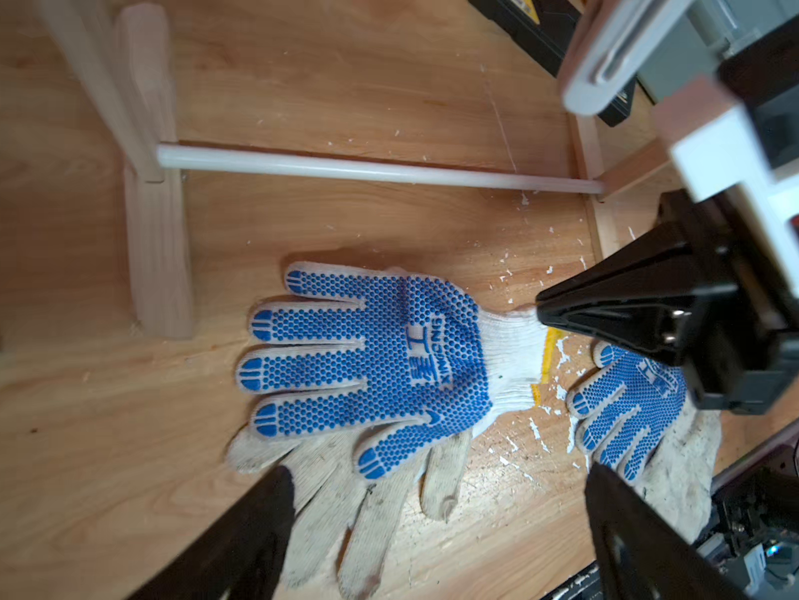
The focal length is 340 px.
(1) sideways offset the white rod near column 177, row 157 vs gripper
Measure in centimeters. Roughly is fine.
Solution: left: 17 cm
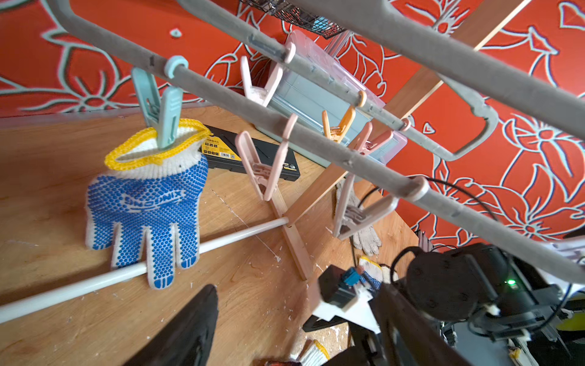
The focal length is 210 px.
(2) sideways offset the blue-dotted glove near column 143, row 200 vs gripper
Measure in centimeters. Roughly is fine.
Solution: left: 15 cm
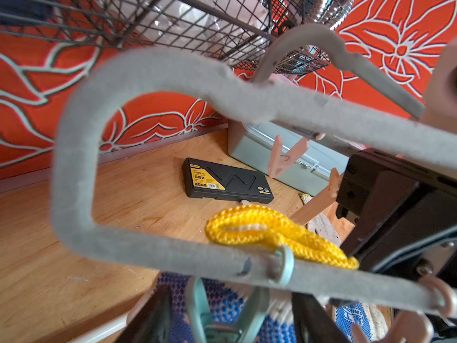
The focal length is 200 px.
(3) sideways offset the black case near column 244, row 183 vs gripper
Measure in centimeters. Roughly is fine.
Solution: right: 4 cm
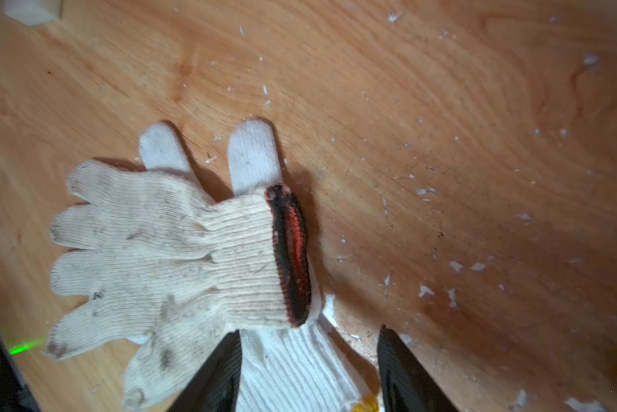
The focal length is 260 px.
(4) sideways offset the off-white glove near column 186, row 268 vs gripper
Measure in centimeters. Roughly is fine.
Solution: left: 7 cm
